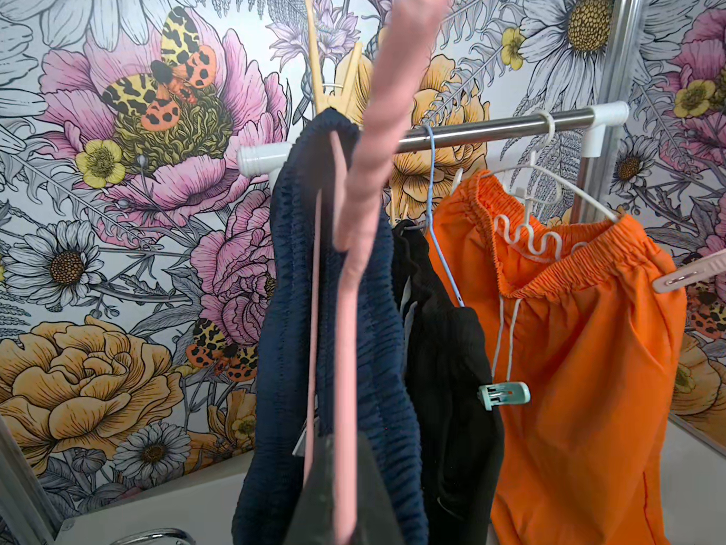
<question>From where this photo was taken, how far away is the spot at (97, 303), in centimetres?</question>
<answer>52.2</answer>
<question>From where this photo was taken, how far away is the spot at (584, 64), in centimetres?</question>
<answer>71.9</answer>
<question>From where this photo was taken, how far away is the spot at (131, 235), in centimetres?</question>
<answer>50.8</answer>
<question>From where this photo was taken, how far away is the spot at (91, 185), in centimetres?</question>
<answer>46.6</answer>
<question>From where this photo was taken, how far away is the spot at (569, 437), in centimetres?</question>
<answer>43.7</answer>
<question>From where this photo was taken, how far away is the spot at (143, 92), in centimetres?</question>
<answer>45.4</answer>
